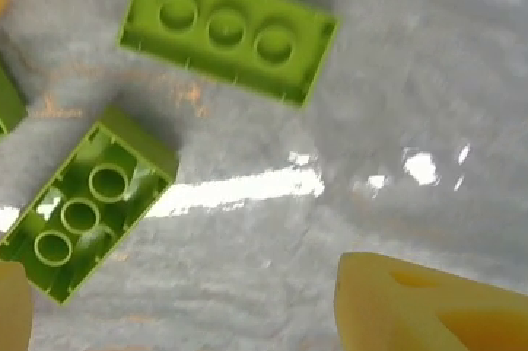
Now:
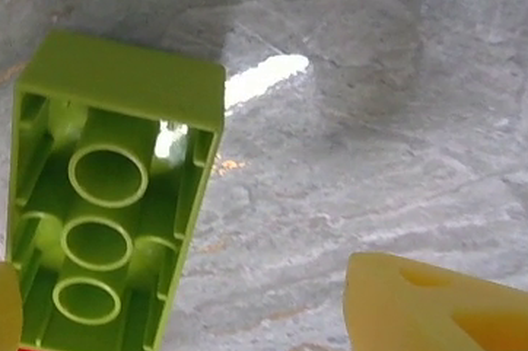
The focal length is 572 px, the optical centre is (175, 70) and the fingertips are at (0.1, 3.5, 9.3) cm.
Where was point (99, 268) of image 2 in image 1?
[72, 231]
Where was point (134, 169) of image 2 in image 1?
[123, 185]
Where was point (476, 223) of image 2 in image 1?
[261, 298]
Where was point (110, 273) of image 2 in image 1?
[76, 236]
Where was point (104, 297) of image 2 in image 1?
[63, 250]
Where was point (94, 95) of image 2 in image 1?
[124, 140]
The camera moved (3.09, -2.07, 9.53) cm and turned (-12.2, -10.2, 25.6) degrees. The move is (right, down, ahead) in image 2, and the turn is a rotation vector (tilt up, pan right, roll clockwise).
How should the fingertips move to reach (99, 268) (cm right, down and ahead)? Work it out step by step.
Same point in image 1: (72, 231)
Lens distortion: small
Corrected for the turn = (72, 231) rotated by (12.2, 10.2, -25.6) degrees = (224, 113)
Shift in y = 113 − 268 = -155 px
Pixels from centre = 113 − 70 = 43 px
Depth = (focal length × move down − pixels from centre × move ahead) ÷ shift = (572 × (-2.07) − 43 × 9.53) ÷ (-155) = (-1184.04 − 409.79) ÷ (-155) = -1593.83 ÷ (-155) = 10.3 cm
Right of the camera = (x − centre x) × depth ÷ focal length = (99 − 175) × 10.3 ÷ 572 = -1.4 cm
Down from the camera = (y − centre y) × depth ÷ focal length = (268 − 70) × 10.3 ÷ 572 = 3.6 cm
Offset = (right, down, depth) − fingertips = (-1.4, 3.6, 10.3) − (0.1, 3.5, 9.3) = (-1.5, 0.1, 1.0) cm
Would the fingertips close on that exact spot? maybe
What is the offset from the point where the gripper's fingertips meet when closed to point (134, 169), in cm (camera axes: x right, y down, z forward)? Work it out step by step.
Same point in image 1: (123, 185)
Lens distortion: small
Corrected for the turn = (123, 185) rotated by (12.2, 10.2, -25.6) degrees = (250, 54)
Shift in x = 250 − 134 = 116 px
Pixels from centre = 250 − 175 = 75 px
Depth = (focal length × move right − pixels from centre × move ahead) ÷ shift = (572 × 3.09 − 75 × 9.53) ÷ 116 = (1767.48 − 714.75) ÷ 116 = 1052.73 ÷ 116 = 9.1 cm
Right of the camera = (x − centre x) × depth ÷ focal length = (134 − 175) × 9.1 ÷ 572 = -0.7 cm
Down from the camera = (y − centre y) × depth ÷ focal length = (169 − 70) × 9.1 ÷ 572 = 1.6 cm
Offset = (right, down, depth) − fingertips = (-0.7, 1.6, 9.1) − (0.1, 3.5, 9.3) = (-0.8, -1.9, -0.2) cm
Would the fingertips close on that exact spot? no
